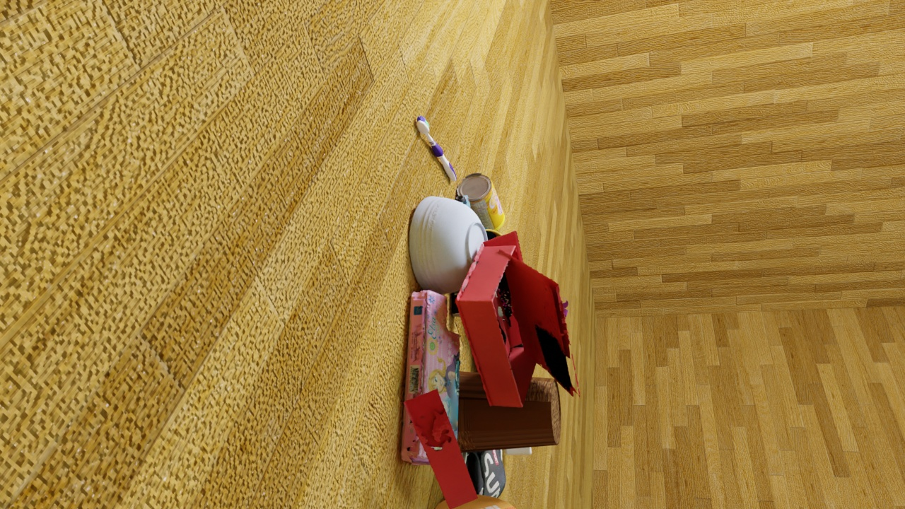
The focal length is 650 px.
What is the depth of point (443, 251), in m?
0.92
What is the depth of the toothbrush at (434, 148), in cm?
104.8
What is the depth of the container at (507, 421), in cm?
102.5
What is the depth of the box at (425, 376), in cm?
88.2
